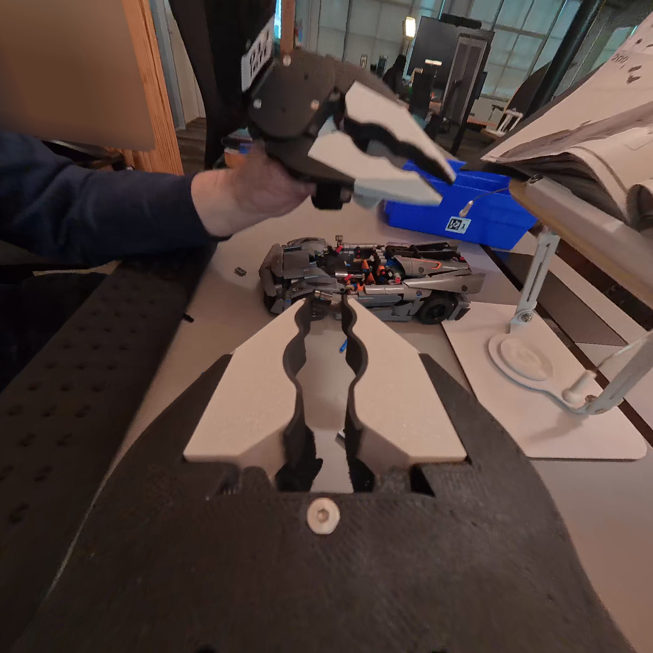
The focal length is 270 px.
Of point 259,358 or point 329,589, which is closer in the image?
point 329,589

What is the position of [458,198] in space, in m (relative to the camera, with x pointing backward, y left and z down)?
(-0.513, -0.248, -0.240)

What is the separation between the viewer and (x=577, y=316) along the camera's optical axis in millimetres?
434

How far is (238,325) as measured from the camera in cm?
32.1

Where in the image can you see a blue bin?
(459, 212)

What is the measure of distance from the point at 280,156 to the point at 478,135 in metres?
5.143

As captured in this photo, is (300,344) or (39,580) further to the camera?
(39,580)

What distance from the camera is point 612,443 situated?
27.3 cm

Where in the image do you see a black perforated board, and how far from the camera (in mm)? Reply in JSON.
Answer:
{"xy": [88, 353], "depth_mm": 244}

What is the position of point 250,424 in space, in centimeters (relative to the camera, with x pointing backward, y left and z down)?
(-7.0, 1.9, 2.5)

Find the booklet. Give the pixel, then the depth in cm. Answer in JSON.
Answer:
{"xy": [579, 141], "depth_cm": 23.4}

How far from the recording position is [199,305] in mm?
337

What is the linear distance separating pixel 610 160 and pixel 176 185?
0.393 metres

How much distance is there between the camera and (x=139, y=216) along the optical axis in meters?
0.312

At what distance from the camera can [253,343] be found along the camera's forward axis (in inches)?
3.89

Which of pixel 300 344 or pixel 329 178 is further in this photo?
pixel 329 178

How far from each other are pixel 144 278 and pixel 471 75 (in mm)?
1729

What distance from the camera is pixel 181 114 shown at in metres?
3.437

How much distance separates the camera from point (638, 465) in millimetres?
264

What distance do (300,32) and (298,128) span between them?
542.4cm
